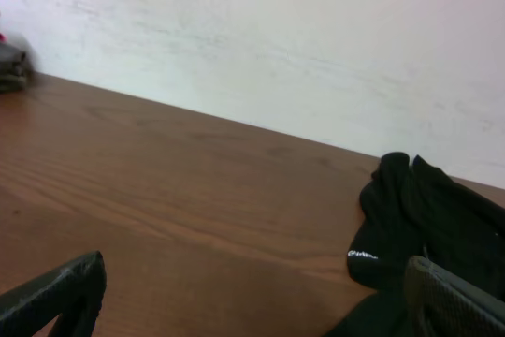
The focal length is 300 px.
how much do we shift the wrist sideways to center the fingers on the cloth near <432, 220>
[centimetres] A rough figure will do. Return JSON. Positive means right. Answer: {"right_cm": 25}
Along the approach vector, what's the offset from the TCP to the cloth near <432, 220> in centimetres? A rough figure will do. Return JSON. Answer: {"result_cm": 29}
